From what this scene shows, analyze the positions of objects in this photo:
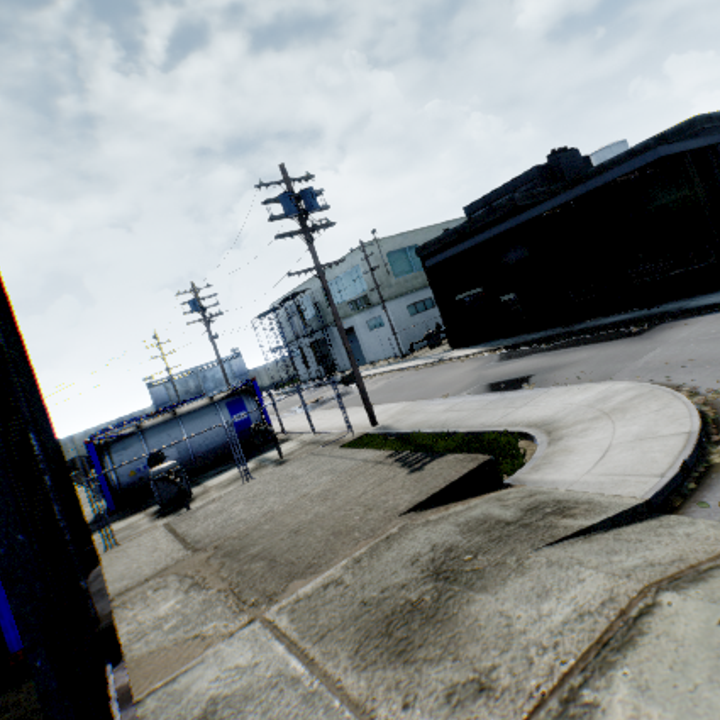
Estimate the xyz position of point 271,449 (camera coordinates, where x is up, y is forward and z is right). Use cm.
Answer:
(-354, 2368, -343)

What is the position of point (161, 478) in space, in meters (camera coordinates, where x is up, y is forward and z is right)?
(-3.81, 19.88, -6.46)

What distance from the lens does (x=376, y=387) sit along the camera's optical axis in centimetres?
3317

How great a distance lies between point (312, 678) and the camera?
5613 millimetres

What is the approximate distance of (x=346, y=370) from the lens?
55866mm

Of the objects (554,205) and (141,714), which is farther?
(554,205)

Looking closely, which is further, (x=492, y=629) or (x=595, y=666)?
(x=492, y=629)

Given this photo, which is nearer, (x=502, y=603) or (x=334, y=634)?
(x=502, y=603)

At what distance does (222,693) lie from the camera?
6.06 metres

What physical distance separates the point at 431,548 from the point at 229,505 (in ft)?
26.6

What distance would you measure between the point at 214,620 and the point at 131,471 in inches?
682

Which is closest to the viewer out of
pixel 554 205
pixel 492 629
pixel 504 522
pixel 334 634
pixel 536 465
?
pixel 492 629

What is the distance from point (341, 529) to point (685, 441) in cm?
563

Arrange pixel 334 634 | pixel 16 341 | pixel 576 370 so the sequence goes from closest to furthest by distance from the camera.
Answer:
pixel 334 634 → pixel 16 341 → pixel 576 370

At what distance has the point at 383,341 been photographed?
47493mm

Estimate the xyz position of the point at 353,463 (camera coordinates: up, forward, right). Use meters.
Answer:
(-2.36, 13.34, -0.06)

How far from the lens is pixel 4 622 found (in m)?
9.56

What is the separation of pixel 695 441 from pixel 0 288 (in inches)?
540

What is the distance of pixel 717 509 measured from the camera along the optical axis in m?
6.51

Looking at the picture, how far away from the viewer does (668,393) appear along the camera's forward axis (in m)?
10.6

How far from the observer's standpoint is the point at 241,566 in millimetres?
9510

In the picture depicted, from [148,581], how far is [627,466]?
851cm

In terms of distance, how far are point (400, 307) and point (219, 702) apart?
133 feet
